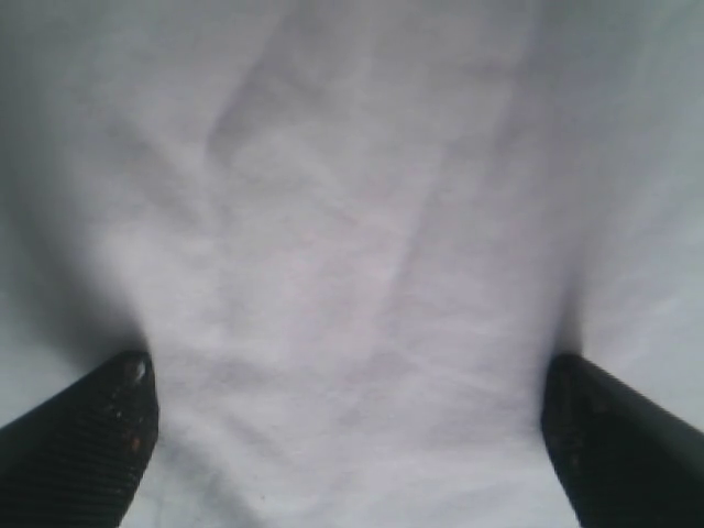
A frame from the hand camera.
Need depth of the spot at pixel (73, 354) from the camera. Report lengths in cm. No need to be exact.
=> around 12 cm
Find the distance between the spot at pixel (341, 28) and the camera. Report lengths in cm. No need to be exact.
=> around 10 cm
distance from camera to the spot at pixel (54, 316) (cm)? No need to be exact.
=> around 12 cm
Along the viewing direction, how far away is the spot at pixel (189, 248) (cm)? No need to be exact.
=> around 11 cm
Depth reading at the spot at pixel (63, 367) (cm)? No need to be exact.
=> around 12 cm
